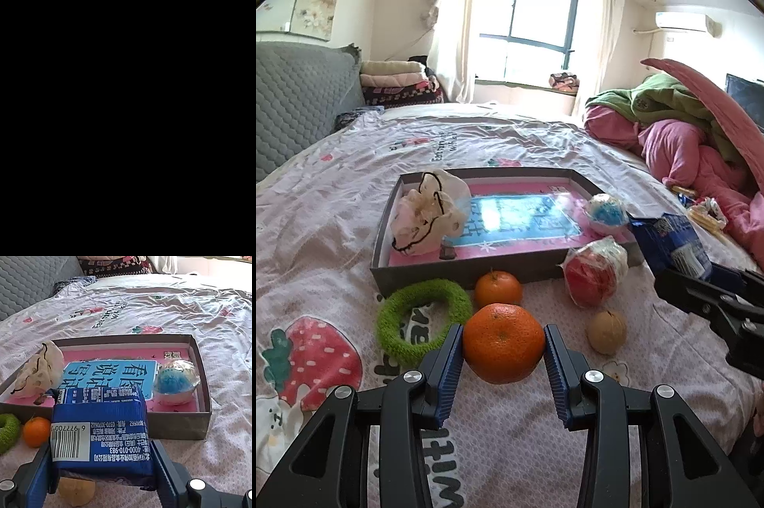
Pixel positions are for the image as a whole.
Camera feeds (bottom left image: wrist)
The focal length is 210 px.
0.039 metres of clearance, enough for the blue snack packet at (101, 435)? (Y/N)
N

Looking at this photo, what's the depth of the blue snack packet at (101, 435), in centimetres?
10.4 centimetres

